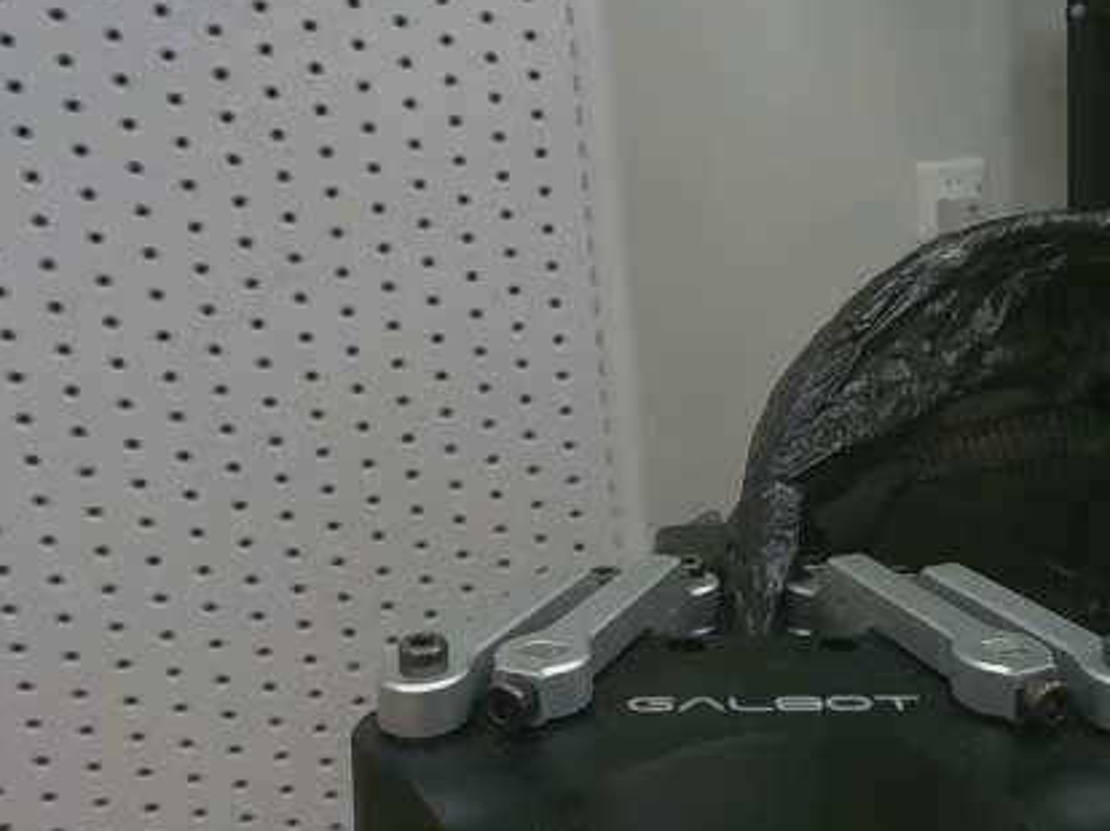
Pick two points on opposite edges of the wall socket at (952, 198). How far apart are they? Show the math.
Actual span ≈ 7.5 cm
Edges: (919, 200), (986, 197)
Apparent span = √((986 - 919)² + (200 - 197)²) = 67 px
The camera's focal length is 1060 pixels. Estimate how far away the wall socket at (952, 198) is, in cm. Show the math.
Distance = focal length × actual span / apparent span = 1060 × 7.5 / 67 = 118.7 cm
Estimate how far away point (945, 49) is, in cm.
109.9
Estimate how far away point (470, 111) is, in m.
0.428
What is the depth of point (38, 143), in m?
0.377
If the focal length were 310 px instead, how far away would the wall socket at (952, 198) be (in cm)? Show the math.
Distance = focal length × actual span / apparent span = 310 × 7.5 / 67 = 34.7 cm
